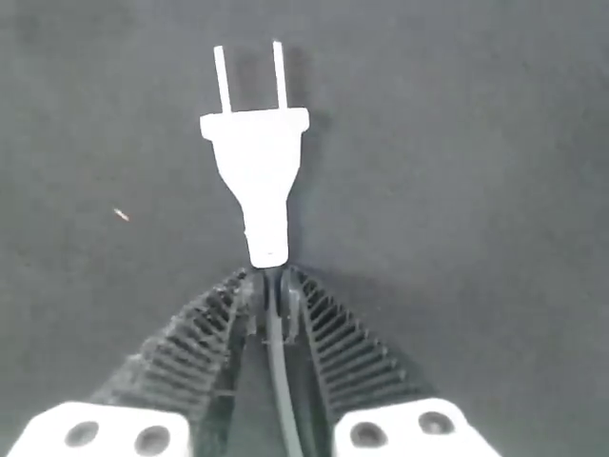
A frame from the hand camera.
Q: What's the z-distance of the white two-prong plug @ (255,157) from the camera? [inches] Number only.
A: 4.5
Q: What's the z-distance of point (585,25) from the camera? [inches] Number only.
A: 4.4
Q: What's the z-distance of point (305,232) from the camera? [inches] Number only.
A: 5.0
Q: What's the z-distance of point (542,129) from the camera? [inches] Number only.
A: 4.7
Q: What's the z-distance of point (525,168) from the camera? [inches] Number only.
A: 4.8
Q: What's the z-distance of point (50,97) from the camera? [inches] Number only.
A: 4.3
